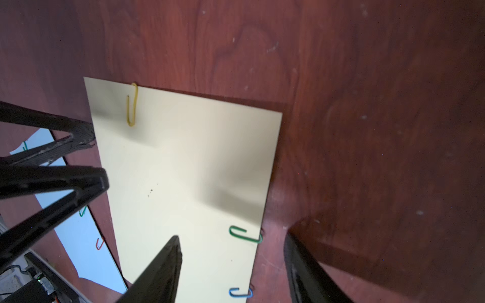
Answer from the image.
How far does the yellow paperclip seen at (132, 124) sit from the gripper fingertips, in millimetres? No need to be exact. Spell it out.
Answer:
One hundred one millimetres
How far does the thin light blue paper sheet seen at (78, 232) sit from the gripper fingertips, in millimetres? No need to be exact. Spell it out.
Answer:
Two hundred forty-three millimetres
